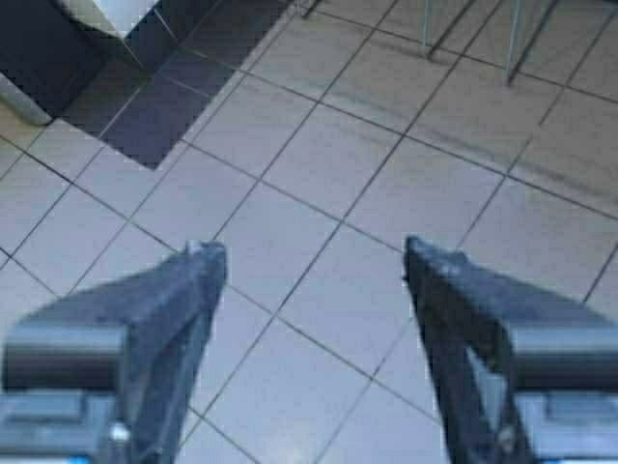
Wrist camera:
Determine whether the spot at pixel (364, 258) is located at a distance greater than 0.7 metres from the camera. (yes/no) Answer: Yes
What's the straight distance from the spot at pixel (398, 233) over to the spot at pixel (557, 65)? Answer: 0.56 metres
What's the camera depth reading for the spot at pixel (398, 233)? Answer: 1.42 metres
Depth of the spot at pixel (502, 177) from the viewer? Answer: 1.40 metres
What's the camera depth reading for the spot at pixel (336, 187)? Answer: 1.52 metres
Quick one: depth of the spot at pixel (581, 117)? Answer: 1.41 metres
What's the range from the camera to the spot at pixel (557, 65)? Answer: 1.49 metres
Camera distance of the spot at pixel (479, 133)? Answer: 1.47 metres
